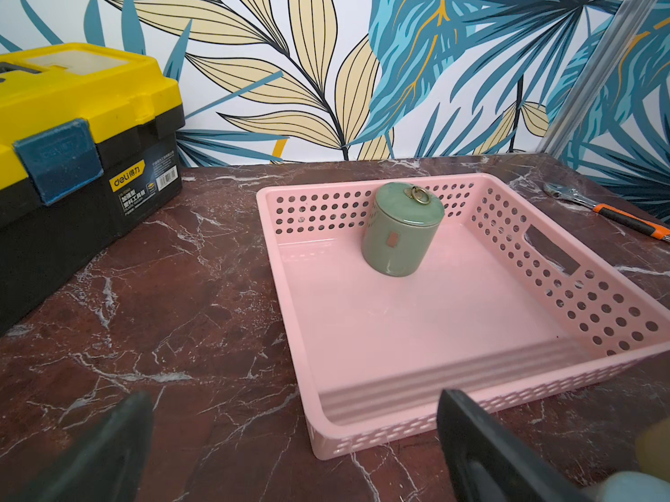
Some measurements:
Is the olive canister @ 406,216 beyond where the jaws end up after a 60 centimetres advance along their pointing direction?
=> No.
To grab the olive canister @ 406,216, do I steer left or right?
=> Right.
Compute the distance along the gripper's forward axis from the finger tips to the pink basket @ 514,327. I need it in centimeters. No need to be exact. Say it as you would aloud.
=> Twenty centimetres.
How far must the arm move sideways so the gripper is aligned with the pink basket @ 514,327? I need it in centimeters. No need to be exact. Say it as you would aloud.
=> Twenty-five centimetres to the right.
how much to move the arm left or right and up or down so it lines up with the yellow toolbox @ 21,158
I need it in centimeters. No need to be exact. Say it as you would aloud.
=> Twenty-three centimetres to the left / three centimetres up.
